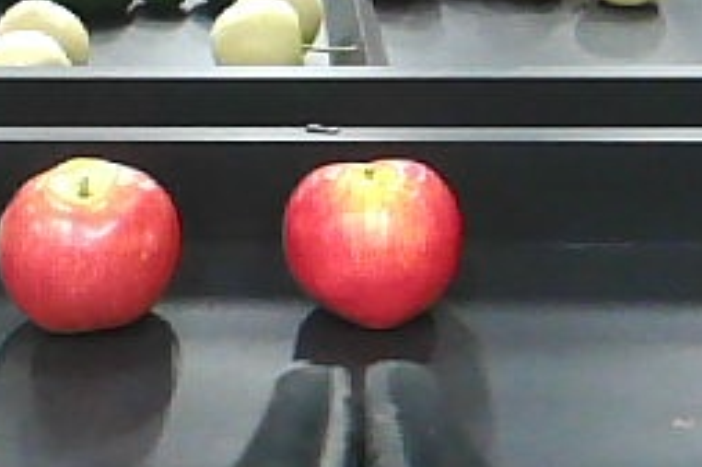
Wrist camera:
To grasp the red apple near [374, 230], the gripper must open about 3.8 in.
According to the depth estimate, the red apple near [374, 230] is 28.4 in from the camera.
